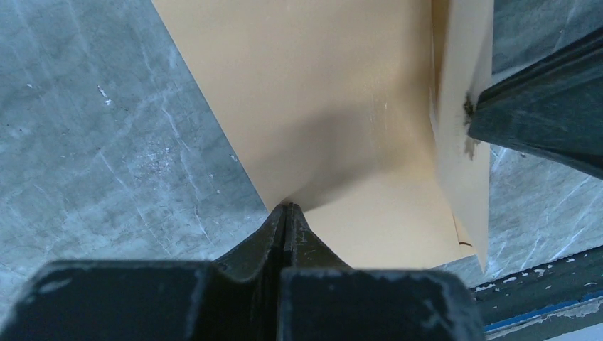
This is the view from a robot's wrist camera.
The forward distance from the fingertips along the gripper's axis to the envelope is 2cm.
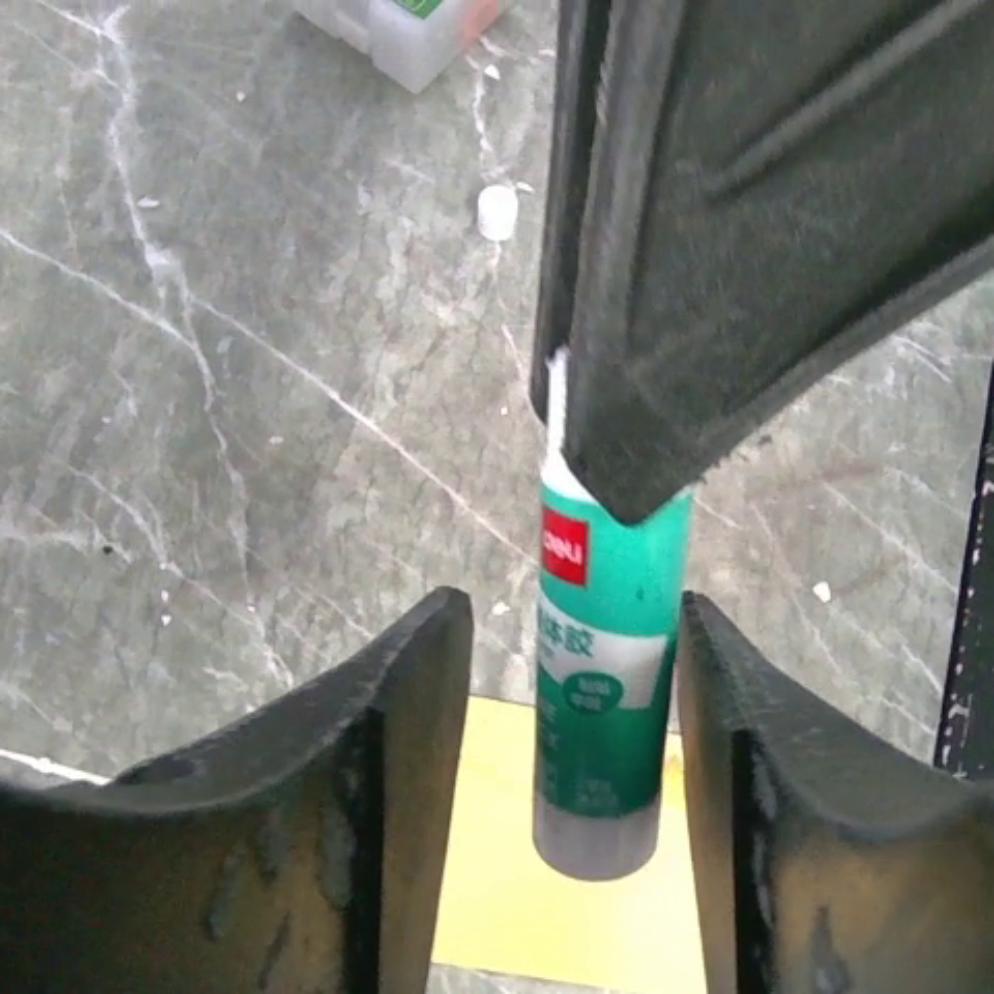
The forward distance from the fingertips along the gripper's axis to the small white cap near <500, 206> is 34cm.
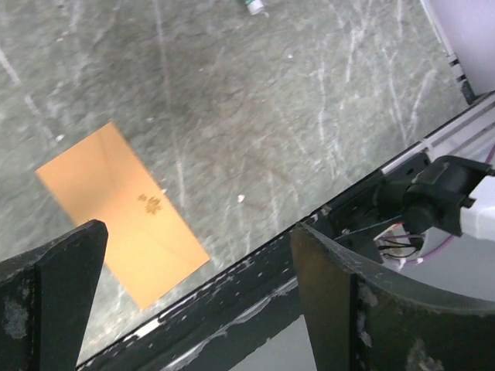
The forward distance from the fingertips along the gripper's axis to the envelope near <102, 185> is 18cm.
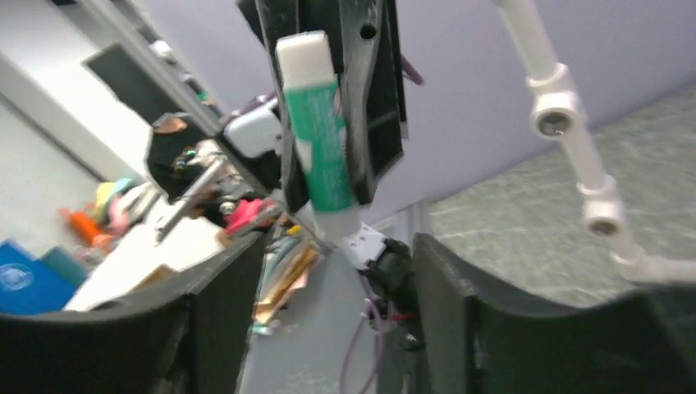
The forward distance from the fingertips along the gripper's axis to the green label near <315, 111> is 2cm.
